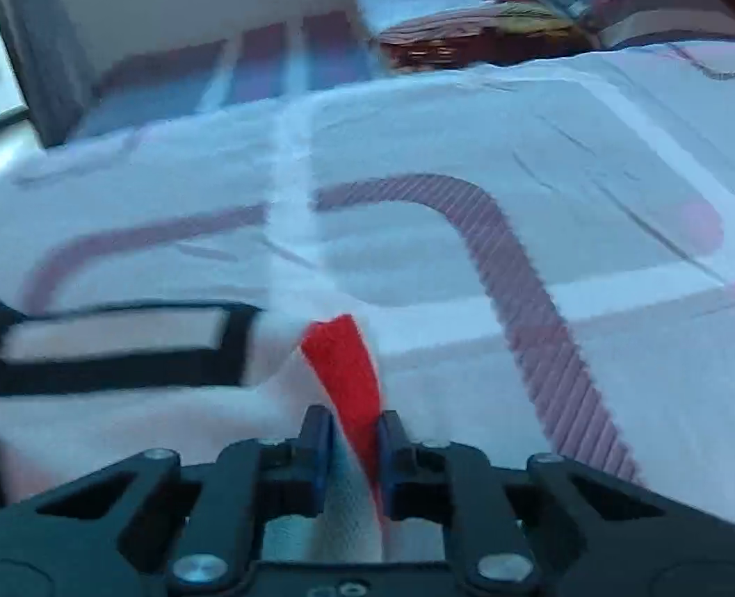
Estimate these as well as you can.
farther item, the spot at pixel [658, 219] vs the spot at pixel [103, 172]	The spot at pixel [103, 172]
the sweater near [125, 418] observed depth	17 cm
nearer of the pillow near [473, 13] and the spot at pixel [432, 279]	The spot at pixel [432, 279]
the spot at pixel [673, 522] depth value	6 cm
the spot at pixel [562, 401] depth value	18 cm
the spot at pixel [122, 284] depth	24 cm
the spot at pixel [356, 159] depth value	30 cm
